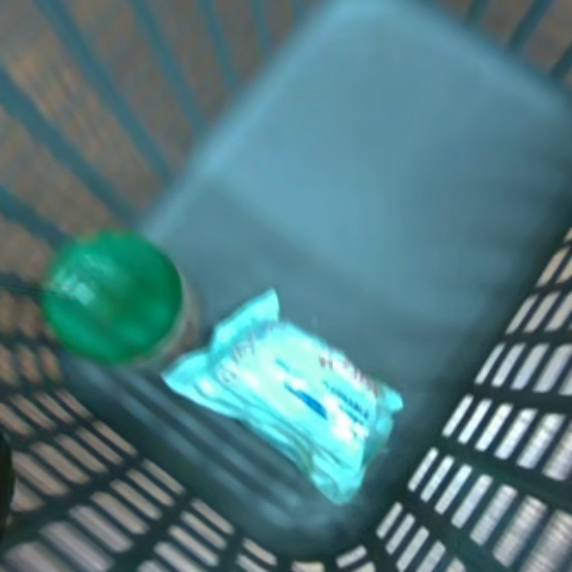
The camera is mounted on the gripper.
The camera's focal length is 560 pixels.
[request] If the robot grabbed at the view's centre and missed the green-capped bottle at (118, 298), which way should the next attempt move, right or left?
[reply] left
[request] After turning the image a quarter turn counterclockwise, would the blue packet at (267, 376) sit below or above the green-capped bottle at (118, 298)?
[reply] above
